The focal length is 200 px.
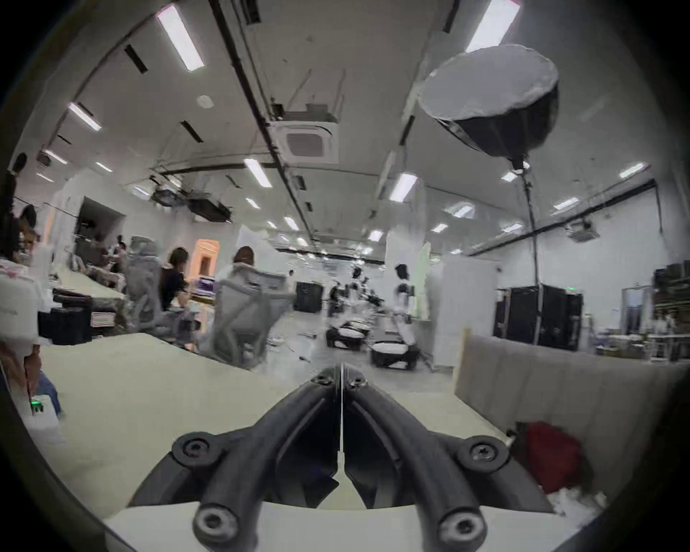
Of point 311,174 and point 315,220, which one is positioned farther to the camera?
point 315,220

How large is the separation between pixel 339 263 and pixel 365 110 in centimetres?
557.0

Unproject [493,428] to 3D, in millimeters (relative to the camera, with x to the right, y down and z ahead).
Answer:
(567, 582, 500)

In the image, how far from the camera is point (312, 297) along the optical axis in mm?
7584

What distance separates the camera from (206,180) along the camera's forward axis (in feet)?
18.898

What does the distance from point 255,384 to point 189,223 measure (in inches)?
303.83

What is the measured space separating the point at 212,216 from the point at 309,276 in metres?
4.236

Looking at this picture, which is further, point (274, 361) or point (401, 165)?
point (401, 165)

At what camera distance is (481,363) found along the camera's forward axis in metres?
0.727

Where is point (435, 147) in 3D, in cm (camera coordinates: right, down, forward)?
(226.4, -323.6, 414.2)

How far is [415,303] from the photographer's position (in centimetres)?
333.5

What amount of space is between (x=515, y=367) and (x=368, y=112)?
476.1 cm

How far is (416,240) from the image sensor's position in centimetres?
577.8

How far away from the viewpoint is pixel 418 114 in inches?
129.03

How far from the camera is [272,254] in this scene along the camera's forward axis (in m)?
7.483

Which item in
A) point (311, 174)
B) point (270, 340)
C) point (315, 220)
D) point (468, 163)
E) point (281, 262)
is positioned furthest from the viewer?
point (315, 220)

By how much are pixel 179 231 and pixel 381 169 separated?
23.557ft

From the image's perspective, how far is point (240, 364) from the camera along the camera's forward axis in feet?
3.484

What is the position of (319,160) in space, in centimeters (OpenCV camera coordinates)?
(-44.5, -201.5, 316.6)

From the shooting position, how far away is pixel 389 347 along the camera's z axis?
269.5cm

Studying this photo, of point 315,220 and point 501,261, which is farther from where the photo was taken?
point 315,220

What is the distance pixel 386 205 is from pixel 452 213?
2.429m

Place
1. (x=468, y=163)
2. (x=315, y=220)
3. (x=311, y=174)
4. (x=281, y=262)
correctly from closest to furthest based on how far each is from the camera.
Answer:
(x=468, y=163) < (x=311, y=174) < (x=281, y=262) < (x=315, y=220)
